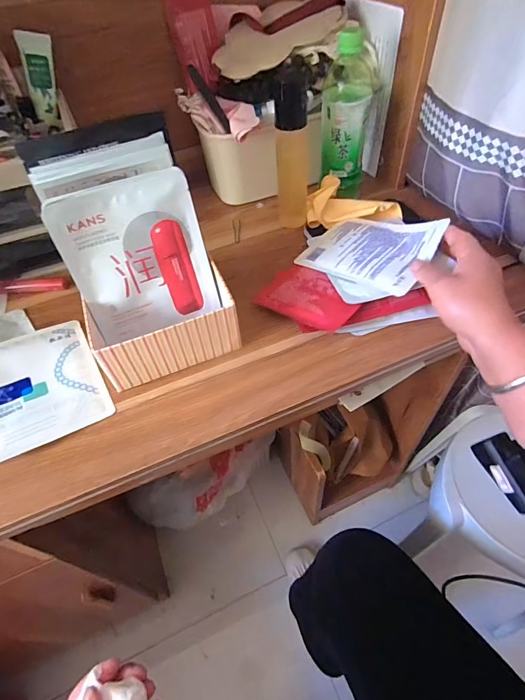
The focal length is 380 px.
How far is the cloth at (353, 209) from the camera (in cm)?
53.5
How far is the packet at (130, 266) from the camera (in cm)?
39.2
